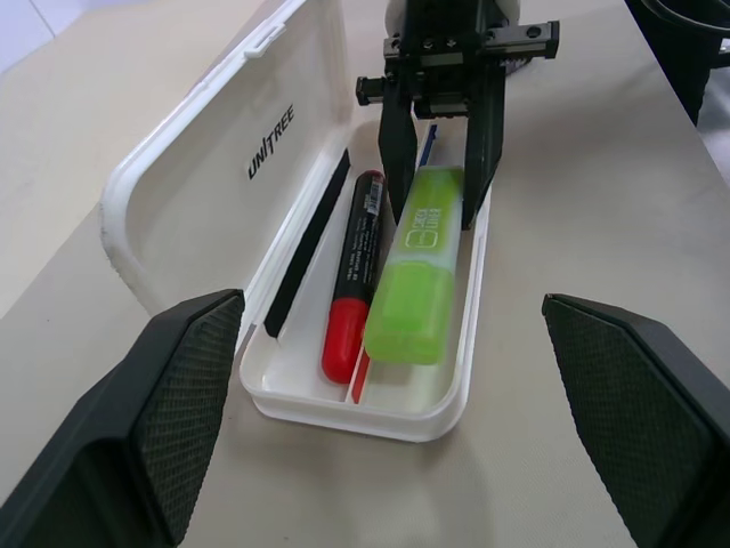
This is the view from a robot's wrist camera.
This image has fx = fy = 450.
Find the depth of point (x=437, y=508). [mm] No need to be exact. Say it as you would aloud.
one hundred fifty-one millimetres
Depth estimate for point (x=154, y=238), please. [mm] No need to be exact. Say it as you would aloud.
one hundred thirty-nine millimetres
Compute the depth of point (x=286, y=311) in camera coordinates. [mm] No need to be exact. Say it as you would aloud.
two hundred sixteen millimetres
